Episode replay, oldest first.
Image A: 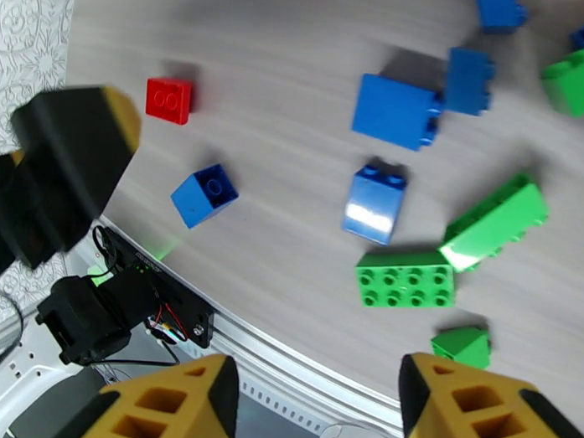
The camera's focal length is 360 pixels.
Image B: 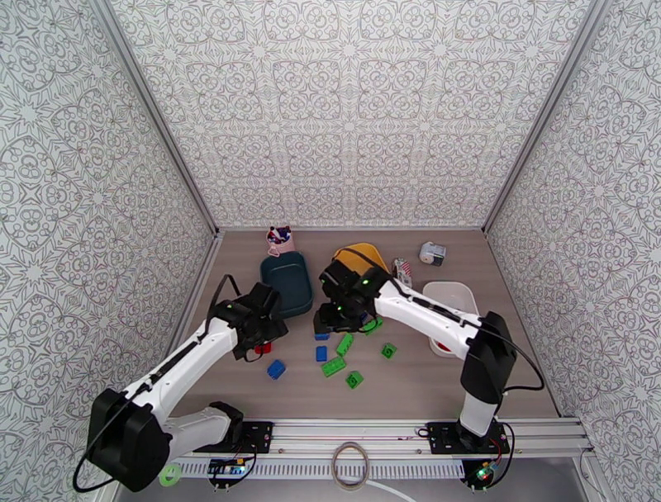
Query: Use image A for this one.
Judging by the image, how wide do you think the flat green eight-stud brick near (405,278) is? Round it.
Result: About 4 cm.
